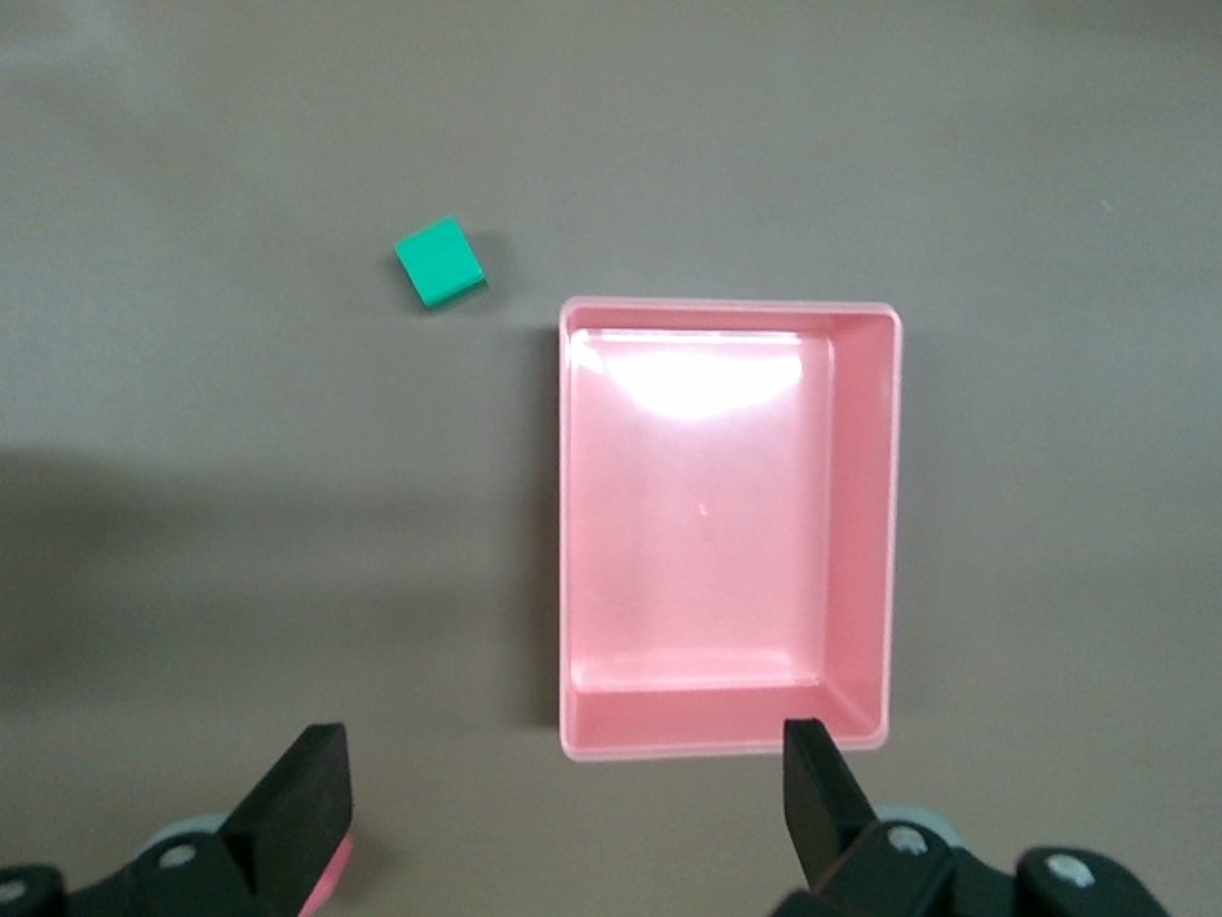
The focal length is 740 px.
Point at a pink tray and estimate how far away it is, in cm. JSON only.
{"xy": [728, 428], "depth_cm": 61.2}
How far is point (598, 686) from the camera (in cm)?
62.1
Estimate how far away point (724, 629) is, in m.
0.63
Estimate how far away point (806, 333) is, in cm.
60.3
